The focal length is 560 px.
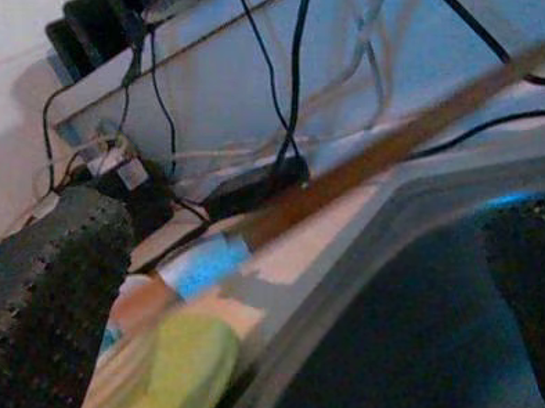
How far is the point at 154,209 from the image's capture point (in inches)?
30.20

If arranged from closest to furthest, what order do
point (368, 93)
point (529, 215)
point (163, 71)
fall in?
point (529, 215), point (368, 93), point (163, 71)

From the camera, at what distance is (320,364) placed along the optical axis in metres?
0.347

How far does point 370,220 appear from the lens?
45.9 centimetres

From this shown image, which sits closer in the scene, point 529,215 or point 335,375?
point 529,215

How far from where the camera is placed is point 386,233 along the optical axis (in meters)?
0.426

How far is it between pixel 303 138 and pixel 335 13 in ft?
0.497

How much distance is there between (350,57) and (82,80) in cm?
46.8

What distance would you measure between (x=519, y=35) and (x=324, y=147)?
0.233m

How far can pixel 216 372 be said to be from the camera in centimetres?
34.3

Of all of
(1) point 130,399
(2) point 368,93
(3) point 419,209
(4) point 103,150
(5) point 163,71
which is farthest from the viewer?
(4) point 103,150

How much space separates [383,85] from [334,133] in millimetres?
87

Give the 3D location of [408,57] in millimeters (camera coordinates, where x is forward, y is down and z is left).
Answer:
(470, -126, -117)

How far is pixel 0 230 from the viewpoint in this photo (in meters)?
0.855

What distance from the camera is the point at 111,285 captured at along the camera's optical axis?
9.3 centimetres

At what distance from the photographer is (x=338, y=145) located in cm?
57.4

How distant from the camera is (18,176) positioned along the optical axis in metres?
0.883

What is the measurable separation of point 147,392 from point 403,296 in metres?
0.182

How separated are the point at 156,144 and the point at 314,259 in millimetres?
403

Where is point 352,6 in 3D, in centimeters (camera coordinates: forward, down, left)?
(46.3, -16.8, -6.8)

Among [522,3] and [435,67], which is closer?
[522,3]

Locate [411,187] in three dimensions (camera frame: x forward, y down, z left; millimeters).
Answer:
(469, -14, -117)

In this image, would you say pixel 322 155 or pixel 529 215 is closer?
pixel 529 215
